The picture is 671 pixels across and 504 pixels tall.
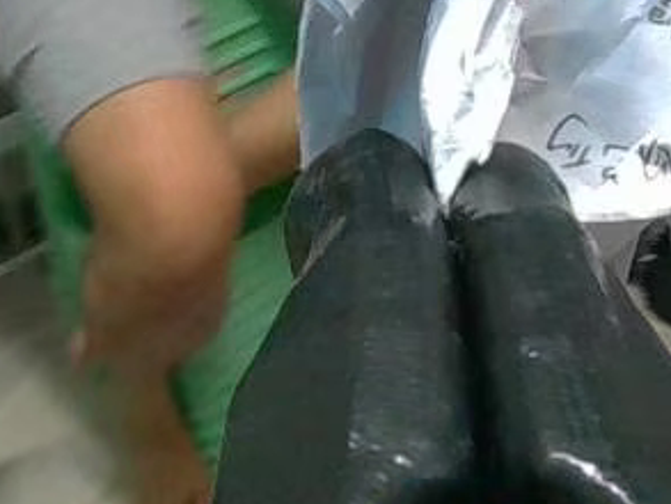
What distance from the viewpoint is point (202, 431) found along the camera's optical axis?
1068 millimetres

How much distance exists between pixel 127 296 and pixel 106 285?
0.021 meters

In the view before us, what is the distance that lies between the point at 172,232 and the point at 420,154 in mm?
663

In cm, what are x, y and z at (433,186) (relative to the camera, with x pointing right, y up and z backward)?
(0.9, 0.6, -8.5)

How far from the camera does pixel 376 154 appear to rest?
0.085 m

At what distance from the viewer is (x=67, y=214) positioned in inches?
44.83

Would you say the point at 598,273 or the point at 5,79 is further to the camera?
the point at 5,79

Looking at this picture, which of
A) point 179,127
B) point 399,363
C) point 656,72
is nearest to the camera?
point 399,363

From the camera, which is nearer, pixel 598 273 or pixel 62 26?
pixel 598 273

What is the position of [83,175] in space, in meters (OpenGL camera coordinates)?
(-0.204, 0.062, -0.758)

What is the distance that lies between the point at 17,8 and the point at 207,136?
0.206 meters

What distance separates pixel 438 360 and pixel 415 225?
0.051 ft

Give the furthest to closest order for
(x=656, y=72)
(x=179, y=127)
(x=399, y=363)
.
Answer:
(x=179, y=127), (x=656, y=72), (x=399, y=363)

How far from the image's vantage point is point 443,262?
0.073 m

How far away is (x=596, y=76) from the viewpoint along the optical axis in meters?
0.124

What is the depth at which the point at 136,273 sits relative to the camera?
758mm

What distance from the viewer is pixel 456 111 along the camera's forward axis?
0.301 feet

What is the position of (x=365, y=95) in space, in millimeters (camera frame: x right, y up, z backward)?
(4, 19, -115)

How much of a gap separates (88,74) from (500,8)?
707 mm

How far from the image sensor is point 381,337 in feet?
0.204

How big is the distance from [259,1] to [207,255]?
319mm

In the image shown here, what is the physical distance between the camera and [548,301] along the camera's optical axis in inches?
2.64
